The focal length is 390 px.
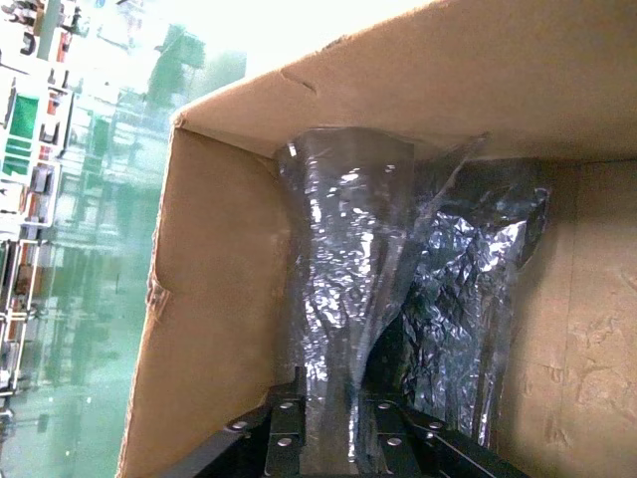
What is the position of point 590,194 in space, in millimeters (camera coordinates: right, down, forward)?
(151, -23, 212)

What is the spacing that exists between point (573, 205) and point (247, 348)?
0.227 metres

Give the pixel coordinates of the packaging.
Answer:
(349, 298)

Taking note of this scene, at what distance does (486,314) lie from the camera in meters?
0.228

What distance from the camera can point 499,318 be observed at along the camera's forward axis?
0.740 feet

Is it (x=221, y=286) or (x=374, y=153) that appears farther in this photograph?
(x=221, y=286)

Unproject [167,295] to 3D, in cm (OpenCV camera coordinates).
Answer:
(-9.1, 3.6, 24.0)

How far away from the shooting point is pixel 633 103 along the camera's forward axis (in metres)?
0.148

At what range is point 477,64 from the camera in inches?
5.38

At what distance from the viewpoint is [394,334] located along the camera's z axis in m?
0.248

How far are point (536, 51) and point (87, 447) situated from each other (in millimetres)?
3701

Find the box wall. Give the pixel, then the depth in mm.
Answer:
(209, 329), 261 mm

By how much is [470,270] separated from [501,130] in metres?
0.085

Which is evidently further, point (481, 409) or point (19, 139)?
point (19, 139)

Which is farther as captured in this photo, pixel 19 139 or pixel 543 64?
pixel 19 139

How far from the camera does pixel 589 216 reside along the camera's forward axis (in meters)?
0.211

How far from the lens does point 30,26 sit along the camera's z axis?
11.811 ft

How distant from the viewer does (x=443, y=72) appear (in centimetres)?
14.5

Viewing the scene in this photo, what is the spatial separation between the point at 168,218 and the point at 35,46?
452.1 cm
